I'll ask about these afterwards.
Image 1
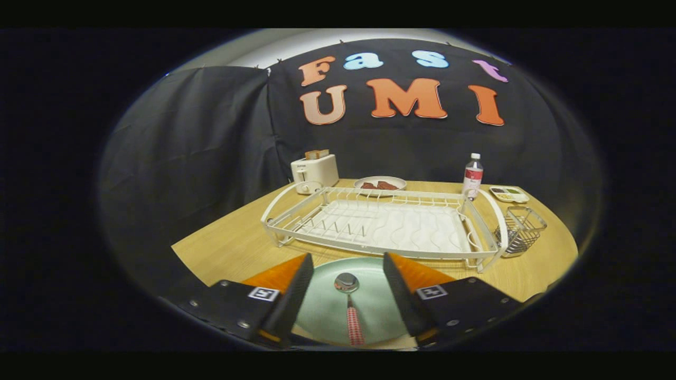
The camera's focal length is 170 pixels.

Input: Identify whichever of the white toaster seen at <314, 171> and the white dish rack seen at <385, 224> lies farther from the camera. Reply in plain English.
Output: I think the white toaster.
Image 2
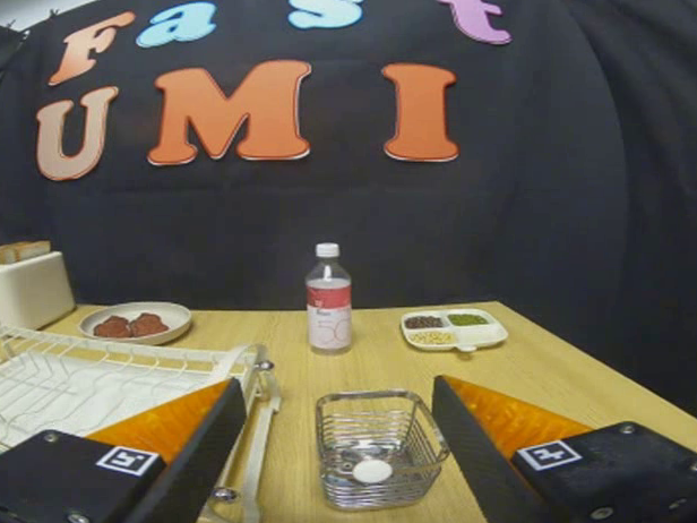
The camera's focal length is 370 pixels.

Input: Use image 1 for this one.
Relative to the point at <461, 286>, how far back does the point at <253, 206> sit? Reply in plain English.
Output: About 21.0 in.
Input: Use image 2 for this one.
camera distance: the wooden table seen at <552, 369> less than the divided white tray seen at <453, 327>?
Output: yep
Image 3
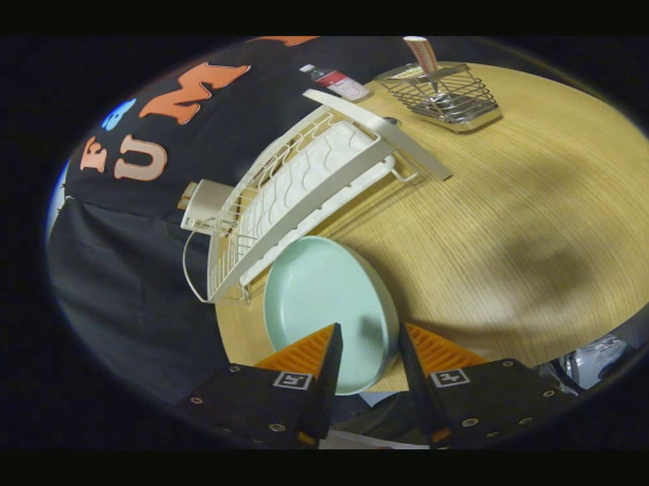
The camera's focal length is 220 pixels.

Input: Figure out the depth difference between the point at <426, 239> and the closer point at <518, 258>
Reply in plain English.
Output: Estimated 2.3 in.
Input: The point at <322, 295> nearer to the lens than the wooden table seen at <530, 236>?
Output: nope
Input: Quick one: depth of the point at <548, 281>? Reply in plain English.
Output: Looks like 3.2 in.
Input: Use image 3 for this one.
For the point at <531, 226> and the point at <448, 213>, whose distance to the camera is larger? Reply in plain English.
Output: The point at <448, 213> is further.
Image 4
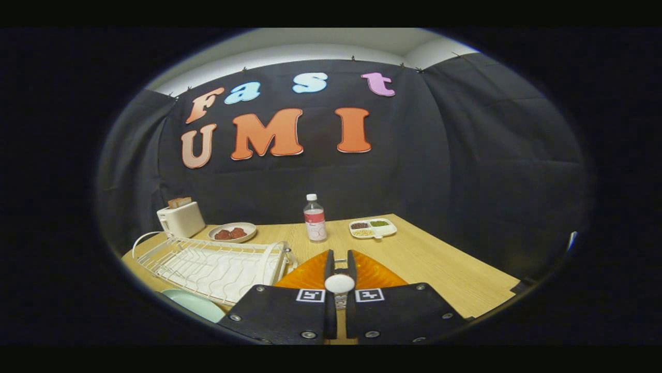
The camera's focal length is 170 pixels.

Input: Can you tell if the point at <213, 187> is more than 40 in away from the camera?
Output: nope
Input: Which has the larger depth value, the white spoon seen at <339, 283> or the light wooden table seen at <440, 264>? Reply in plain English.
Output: That would be the light wooden table.
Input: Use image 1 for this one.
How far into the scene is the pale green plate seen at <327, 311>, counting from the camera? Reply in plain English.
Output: Somewhere near 7.1 in.
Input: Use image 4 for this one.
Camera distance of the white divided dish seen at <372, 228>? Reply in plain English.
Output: The depth is 22.5 in.
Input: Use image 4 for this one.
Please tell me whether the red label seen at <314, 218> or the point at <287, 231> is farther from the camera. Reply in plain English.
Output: The farther one is the point at <287, 231>.
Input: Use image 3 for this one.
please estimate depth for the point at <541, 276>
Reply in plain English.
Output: Close to 3.4 in.
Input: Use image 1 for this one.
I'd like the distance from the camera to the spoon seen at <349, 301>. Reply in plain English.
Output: I'd estimate 7.5 in.
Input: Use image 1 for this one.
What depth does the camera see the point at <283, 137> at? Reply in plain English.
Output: The depth is 40.0 in.
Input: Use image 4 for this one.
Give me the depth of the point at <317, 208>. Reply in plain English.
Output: The point at <317, 208> sits about 20.1 in away.
